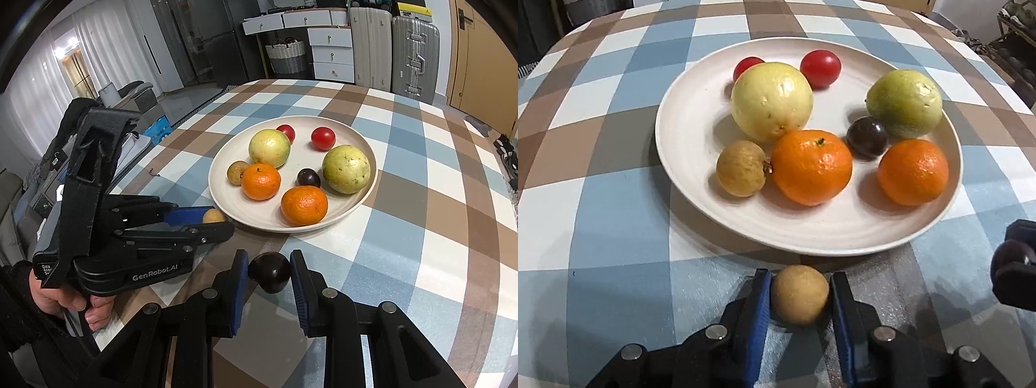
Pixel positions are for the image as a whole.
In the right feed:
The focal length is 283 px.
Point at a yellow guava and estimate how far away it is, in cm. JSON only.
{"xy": [772, 101], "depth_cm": 13.5}
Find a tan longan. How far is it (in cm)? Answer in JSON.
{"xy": [799, 295], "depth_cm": 10.9}
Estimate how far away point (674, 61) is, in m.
0.228
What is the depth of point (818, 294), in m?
0.111
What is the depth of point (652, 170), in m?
0.158
